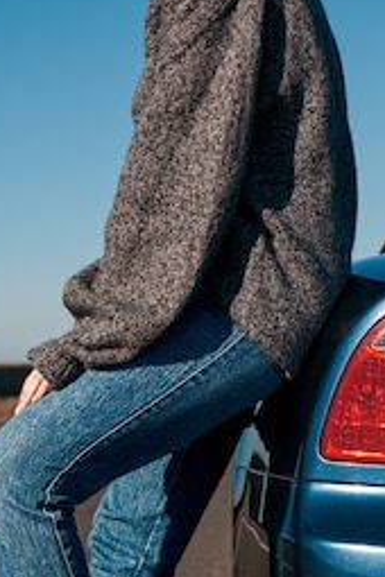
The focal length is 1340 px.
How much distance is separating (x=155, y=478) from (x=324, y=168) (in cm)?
72

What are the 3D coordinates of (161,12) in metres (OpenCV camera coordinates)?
(-0.05, -0.47, 2.25)

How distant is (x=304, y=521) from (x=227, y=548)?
17.2 feet

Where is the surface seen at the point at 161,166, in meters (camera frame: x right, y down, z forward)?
(-0.05, -0.21, 2.24)

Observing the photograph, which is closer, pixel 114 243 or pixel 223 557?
pixel 114 243

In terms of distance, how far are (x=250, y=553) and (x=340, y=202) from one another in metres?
0.65

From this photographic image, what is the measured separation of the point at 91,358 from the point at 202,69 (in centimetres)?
52

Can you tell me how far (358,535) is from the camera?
2.11m

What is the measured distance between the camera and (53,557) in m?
2.34

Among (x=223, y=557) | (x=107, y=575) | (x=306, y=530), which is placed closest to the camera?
(x=306, y=530)

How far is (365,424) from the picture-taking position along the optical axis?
220cm

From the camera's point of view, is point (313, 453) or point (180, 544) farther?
point (180, 544)

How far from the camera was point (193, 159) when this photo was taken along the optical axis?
222 cm

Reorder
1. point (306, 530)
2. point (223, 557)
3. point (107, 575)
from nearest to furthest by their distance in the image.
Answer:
point (306, 530), point (107, 575), point (223, 557)

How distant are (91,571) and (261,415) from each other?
1.60 ft

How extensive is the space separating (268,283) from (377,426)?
295 mm

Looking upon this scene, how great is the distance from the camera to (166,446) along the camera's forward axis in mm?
2337

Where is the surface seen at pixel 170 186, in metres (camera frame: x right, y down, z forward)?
(-0.04, -0.17, 2.24)

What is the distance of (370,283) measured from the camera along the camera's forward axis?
237cm

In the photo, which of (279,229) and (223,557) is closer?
(279,229)

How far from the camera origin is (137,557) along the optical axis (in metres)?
2.62

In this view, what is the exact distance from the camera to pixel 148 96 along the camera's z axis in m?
2.26

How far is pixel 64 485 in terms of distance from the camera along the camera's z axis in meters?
2.31
